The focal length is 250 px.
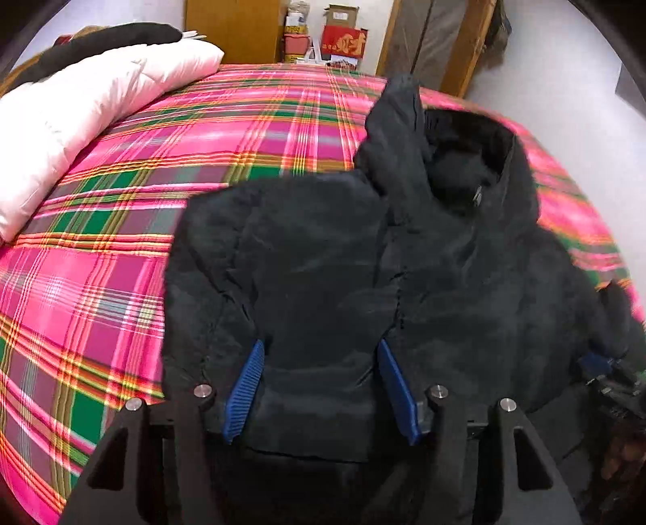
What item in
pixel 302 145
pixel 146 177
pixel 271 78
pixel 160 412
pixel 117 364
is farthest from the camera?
pixel 271 78

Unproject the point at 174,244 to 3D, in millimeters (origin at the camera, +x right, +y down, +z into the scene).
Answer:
(-88, -20, 131)

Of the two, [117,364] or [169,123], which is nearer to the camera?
[117,364]

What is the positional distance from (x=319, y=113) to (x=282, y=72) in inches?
18.35

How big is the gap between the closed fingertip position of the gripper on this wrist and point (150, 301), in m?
0.135

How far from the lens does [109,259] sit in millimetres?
171

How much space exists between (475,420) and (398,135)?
24.6 centimetres

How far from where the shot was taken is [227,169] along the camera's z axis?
249mm

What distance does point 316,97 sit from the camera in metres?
0.441

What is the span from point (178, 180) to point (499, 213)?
0.351 metres

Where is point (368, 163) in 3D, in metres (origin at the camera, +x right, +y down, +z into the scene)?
(0.047, -0.108, 0.214)

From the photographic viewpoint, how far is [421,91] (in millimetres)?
693

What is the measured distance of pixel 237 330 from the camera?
0.110 metres

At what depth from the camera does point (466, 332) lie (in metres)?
0.123

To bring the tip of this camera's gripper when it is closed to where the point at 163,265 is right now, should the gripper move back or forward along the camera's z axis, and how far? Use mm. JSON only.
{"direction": "forward", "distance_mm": 47}

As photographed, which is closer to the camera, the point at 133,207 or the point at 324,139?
the point at 133,207

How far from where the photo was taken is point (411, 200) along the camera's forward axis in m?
0.191

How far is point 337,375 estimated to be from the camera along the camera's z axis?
10.7 cm

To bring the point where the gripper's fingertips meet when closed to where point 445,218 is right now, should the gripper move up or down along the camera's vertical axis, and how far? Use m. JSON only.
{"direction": "up", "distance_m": 0.086}

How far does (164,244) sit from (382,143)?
226mm

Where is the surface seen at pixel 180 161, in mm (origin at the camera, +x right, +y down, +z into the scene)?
(-176, -147, 253)

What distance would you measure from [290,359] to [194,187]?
0.713ft

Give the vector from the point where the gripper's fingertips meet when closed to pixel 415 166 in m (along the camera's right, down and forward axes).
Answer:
(0.089, -0.138, 0.070)

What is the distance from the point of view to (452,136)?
0.296 metres

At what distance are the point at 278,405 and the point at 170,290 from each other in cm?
8.3

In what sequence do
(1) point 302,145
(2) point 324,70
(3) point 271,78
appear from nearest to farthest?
1. (1) point 302,145
2. (3) point 271,78
3. (2) point 324,70

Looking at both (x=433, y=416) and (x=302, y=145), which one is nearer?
(x=433, y=416)
